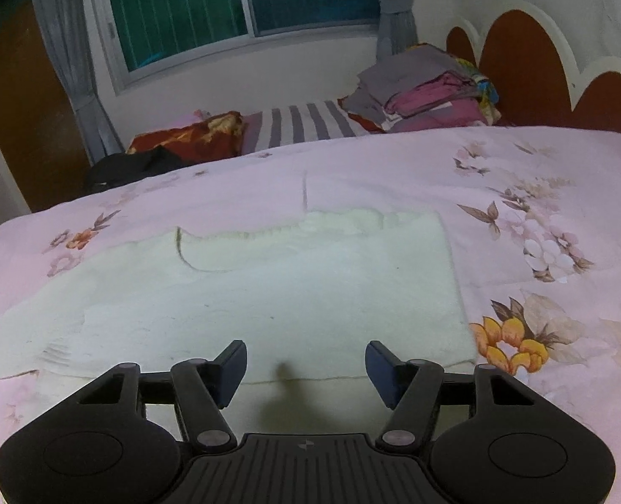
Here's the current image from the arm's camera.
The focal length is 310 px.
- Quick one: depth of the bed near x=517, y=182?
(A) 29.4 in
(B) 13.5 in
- B
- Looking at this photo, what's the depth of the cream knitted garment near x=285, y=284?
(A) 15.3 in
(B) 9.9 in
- B
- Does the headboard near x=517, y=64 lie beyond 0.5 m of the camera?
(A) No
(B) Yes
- B
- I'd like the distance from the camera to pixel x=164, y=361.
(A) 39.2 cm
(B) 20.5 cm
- B
